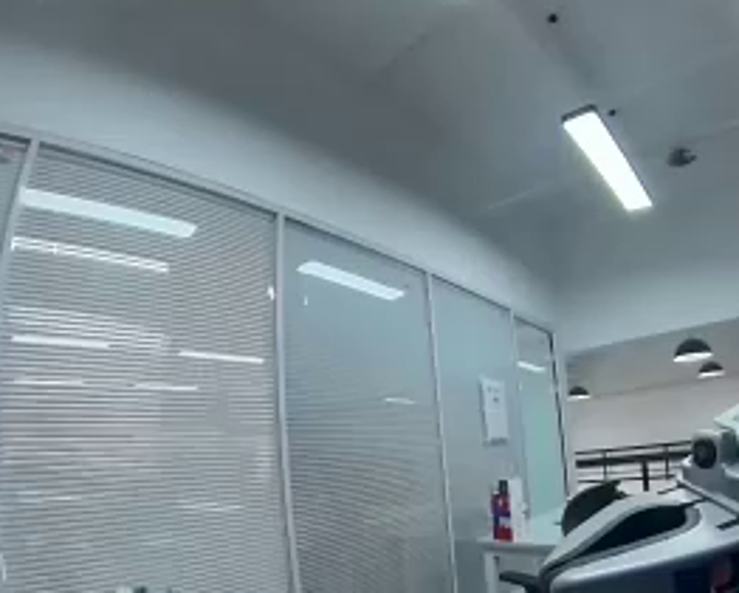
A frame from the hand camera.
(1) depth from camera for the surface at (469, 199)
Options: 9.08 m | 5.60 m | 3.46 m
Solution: 3.46 m
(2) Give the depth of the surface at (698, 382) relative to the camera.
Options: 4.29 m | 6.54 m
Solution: 4.29 m
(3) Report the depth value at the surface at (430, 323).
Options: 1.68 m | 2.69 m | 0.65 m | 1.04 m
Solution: 2.69 m
